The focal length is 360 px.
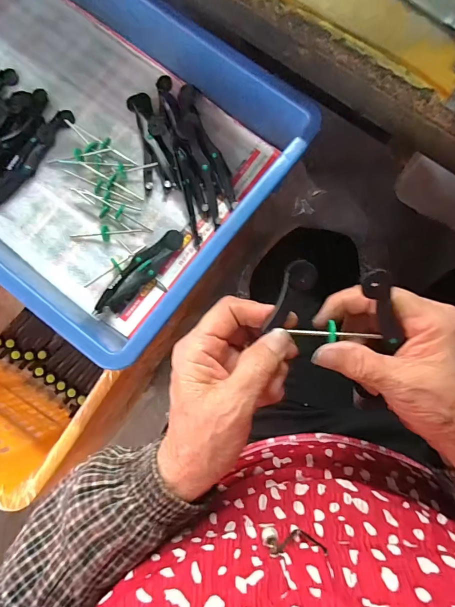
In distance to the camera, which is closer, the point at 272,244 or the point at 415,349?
the point at 415,349

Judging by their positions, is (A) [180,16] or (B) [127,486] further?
(A) [180,16]

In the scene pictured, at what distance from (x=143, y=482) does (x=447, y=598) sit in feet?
0.541

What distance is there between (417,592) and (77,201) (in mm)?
400

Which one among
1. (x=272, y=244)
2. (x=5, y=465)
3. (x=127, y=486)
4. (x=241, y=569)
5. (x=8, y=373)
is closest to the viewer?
(x=241, y=569)

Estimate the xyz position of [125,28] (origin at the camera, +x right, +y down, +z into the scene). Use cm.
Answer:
(-11.1, -30.0, 38.8)

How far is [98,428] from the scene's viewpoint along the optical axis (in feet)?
1.193

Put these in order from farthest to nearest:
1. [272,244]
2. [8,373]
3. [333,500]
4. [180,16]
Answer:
[8,373]
[272,244]
[180,16]
[333,500]

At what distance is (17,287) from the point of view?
11.22 inches

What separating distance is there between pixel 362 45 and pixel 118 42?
0.940 feet

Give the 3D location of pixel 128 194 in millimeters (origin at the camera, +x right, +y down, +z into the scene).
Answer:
(-105, -115, 377)

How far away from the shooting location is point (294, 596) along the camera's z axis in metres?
0.174

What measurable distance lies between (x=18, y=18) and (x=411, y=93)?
439 mm

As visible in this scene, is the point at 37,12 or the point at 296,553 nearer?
the point at 296,553

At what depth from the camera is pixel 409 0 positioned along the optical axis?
10.48 inches

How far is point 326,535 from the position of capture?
0.222 meters

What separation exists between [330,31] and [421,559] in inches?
13.63

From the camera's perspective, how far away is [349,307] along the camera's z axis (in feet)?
0.725

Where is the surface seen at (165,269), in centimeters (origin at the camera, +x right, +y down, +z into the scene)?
(-6.4, -3.5, 36.7)

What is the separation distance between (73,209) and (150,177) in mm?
87

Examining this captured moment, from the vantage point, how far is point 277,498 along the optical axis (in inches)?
9.78

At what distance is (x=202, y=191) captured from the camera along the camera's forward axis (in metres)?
0.372

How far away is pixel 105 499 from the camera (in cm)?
21.6
